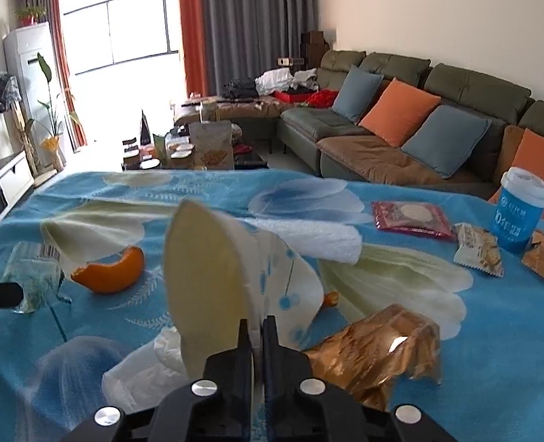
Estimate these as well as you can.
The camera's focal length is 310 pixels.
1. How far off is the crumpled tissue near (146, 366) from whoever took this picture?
Estimated at 14.5 centimeters.
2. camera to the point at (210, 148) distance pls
The depth is 110.2 centimeters.
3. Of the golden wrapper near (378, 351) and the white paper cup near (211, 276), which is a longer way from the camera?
The golden wrapper is the more distant one.
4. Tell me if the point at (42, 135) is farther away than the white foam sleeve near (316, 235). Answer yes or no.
Yes
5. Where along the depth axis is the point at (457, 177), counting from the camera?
It's 118.9 centimeters away.
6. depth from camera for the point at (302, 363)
I'd say 8.7 centimeters.
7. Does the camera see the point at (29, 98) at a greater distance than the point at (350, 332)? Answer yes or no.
Yes
